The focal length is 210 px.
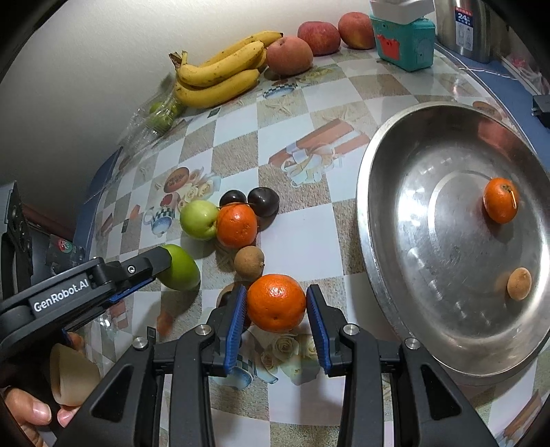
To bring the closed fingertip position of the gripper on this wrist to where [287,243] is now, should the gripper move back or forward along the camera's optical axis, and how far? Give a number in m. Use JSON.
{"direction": "forward", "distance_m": 0.046}

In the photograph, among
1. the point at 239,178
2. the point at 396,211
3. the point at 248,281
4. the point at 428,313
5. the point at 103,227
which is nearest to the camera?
the point at 428,313

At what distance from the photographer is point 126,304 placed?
23.9cm

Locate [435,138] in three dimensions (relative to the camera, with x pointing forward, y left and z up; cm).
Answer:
(13.8, -15.1, 9.2)

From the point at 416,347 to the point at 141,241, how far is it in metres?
0.321

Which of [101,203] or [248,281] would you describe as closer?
[248,281]

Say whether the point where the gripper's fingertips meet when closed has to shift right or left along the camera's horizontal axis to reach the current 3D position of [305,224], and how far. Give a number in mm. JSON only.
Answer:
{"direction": "right", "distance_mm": 25}

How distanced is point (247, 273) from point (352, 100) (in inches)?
8.58

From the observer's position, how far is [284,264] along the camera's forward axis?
0.557 feet

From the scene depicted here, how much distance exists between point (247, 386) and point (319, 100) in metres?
0.310

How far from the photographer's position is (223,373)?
6.4 cm

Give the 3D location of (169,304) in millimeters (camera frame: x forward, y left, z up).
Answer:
(204, 115, -74)

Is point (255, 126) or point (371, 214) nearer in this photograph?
point (371, 214)

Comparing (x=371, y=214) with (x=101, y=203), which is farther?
(x=101, y=203)

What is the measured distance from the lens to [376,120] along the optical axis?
175 mm

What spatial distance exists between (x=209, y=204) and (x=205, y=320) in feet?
0.362

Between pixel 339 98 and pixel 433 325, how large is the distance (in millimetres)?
247

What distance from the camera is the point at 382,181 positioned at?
0.139m

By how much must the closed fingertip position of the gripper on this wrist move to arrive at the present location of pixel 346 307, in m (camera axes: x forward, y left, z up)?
(0.011, -0.051, -0.014)

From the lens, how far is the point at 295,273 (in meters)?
0.164

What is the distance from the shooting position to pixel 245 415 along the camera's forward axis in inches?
5.32

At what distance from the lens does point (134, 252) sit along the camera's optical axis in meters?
0.263

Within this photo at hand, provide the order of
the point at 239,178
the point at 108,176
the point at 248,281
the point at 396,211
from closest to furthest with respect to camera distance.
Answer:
1. the point at 396,211
2. the point at 248,281
3. the point at 239,178
4. the point at 108,176

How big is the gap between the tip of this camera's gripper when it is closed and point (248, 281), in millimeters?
52

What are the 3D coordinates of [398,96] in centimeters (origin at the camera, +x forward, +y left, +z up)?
(17.3, -14.5, 16.4)

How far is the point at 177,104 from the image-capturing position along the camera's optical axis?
0.329m

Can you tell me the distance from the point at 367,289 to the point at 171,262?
14.8cm
